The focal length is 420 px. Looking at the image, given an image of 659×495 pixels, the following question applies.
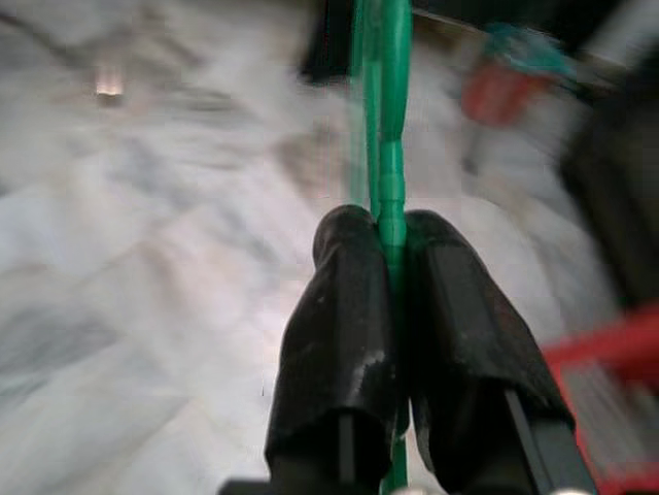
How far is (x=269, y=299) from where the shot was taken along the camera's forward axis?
85.9cm

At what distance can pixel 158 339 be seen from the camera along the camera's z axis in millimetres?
786

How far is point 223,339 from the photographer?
80.5 centimetres

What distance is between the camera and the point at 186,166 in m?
0.982

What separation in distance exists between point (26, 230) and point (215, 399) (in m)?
0.509

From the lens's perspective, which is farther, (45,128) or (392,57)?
(45,128)

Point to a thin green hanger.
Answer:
(382, 125)

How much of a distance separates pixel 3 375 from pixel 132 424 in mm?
247

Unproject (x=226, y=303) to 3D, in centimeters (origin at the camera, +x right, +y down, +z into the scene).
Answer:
(-21.1, 12.0, 83.7)

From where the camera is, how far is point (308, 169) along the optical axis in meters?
1.070

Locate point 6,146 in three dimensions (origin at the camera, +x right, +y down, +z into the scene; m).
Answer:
(-0.698, -0.209, 0.889)

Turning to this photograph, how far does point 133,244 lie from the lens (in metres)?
0.854

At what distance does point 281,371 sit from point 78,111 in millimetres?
1145

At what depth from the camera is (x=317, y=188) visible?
1043 mm

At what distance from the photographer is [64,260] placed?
2.673 ft

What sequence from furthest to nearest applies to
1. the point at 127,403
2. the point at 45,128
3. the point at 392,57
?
the point at 45,128 > the point at 127,403 > the point at 392,57

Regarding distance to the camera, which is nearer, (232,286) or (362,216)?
(362,216)

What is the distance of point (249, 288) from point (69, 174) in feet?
1.534
